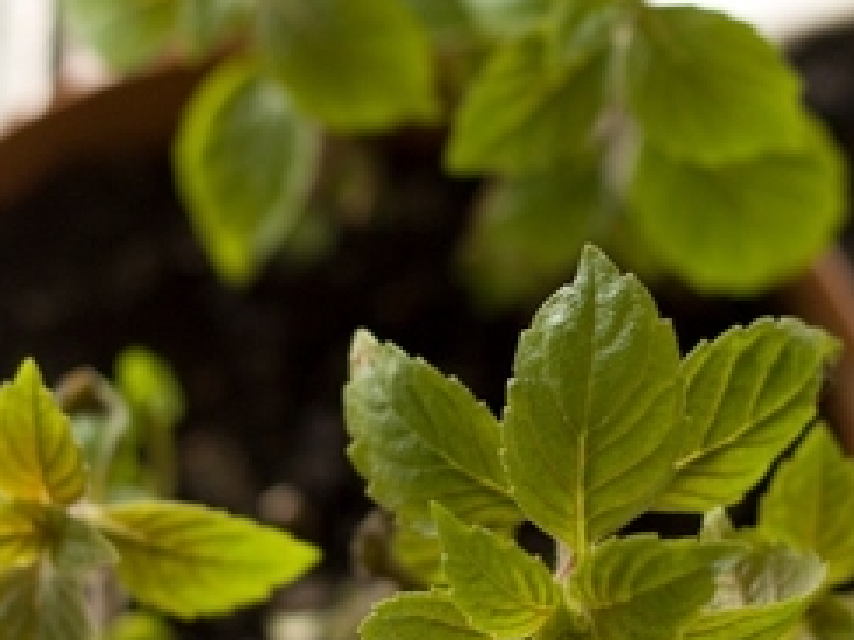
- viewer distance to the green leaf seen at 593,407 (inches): 17
